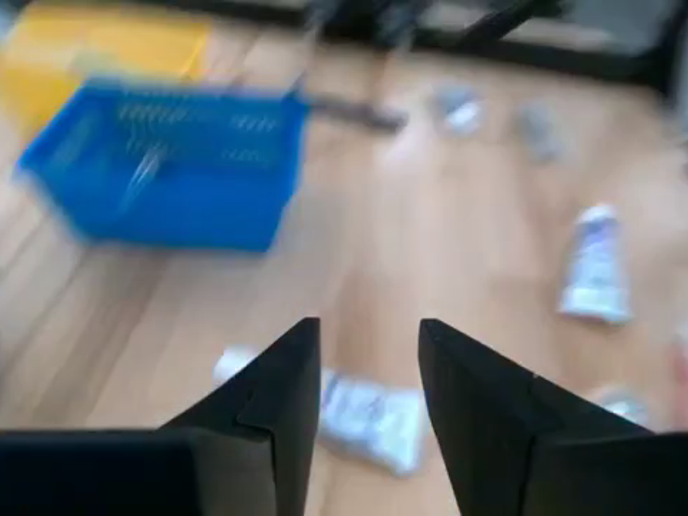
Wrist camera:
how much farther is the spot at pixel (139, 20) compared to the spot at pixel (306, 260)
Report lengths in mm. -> 107 mm
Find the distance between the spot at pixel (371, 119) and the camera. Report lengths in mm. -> 433 mm
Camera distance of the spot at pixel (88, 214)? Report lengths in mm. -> 266 mm
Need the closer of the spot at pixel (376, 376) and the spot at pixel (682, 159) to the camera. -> the spot at pixel (376, 376)
